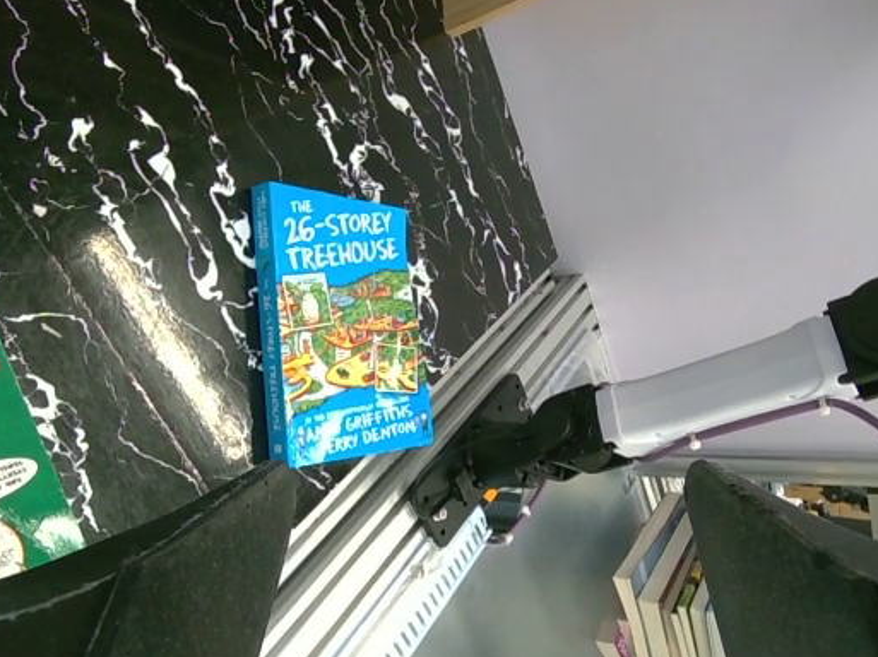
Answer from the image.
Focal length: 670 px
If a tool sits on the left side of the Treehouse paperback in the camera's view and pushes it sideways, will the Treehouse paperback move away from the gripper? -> No
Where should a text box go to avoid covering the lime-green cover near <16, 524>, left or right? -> Right
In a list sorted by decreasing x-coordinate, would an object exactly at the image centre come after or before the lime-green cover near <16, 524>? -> Before
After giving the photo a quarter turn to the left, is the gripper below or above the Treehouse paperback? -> Above
